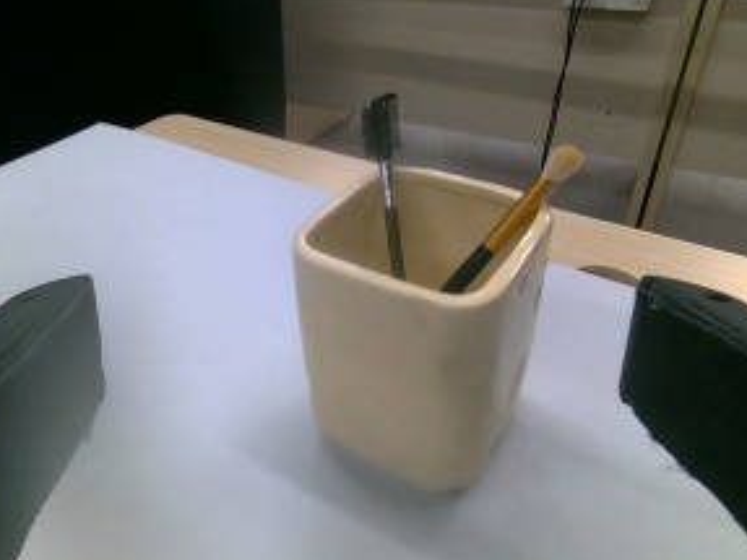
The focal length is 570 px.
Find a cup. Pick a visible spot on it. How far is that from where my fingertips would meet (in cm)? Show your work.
Where the fingertips would meet: pixel (355, 301), depth: about 11.2 cm
Cup: pixel (417, 352), depth: about 19.2 cm
Ahead = object depth - fingertip depth = 19.2 - 11.2 = 8.0 cm
Right of the fingertips: about 2.8 cm
Down from the fingertips: about 2.3 cm
Distance = sqrt(ahead^2 + right^2 + down^2) = sqrt(8.0^2 + 2.8^2 + 2.3^2) = 8.8 cm
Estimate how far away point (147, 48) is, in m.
1.516
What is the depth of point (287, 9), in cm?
164.9
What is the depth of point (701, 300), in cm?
7.8
